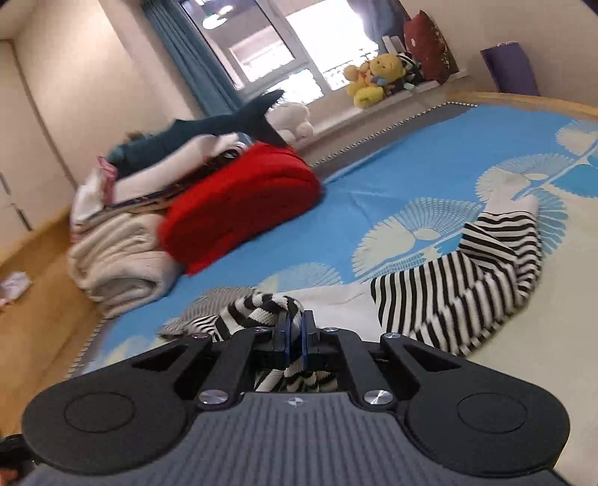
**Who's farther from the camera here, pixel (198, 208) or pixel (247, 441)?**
pixel (198, 208)

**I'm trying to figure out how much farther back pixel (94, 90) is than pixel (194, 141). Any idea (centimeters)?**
19.2

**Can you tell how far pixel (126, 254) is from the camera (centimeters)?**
98.1

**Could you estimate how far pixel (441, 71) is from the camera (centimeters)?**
104.9

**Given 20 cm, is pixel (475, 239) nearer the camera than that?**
no

